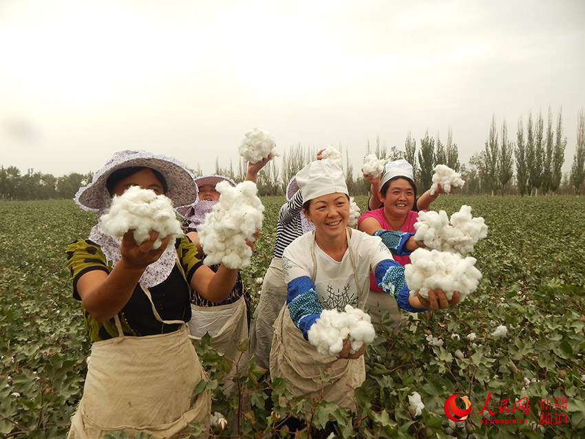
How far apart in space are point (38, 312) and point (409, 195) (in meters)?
3.29

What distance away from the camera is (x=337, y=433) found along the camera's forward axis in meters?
1.46

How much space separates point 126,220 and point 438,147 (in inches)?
1636

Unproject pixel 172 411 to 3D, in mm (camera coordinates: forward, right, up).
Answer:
(1320, -448, -715)

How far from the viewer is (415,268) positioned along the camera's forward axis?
4.12 feet

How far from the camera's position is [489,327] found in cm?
225

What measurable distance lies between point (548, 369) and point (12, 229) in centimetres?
1325

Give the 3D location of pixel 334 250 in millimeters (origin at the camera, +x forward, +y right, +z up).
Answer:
(1792, 211, -155)

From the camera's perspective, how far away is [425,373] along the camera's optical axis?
1823mm

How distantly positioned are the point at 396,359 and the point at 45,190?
66.3 m

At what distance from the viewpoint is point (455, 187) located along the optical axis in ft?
7.06

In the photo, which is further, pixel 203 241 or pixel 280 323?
pixel 280 323

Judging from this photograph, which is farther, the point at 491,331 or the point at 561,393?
the point at 491,331

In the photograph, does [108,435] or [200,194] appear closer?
[108,435]

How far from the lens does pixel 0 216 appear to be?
15.6 metres

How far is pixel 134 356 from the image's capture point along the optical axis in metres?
1.25

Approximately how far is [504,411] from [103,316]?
1.50 metres

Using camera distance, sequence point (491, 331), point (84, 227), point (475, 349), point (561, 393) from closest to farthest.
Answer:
point (561, 393)
point (475, 349)
point (491, 331)
point (84, 227)

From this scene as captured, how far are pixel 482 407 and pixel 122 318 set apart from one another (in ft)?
4.60

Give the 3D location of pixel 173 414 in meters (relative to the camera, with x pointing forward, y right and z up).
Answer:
(1.32, -0.44, -0.73)

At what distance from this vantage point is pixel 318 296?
1810 millimetres

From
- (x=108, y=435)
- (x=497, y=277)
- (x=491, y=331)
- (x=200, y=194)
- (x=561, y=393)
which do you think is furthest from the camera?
(x=497, y=277)

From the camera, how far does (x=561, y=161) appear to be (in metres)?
31.5
